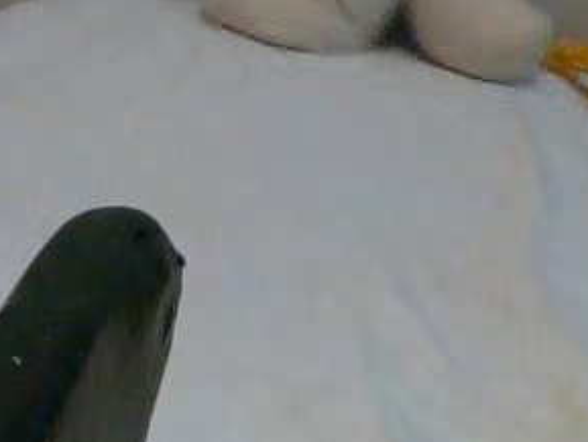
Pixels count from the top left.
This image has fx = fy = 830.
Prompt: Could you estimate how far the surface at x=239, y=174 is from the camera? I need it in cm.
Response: 69.9 cm

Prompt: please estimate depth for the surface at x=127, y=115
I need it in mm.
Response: 773 mm

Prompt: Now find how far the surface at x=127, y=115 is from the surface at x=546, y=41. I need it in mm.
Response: 618 mm

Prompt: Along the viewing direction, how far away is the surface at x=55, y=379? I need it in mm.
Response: 69 mm

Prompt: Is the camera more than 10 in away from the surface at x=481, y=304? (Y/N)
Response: Y

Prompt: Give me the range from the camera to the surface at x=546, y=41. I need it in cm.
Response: 110.8 cm

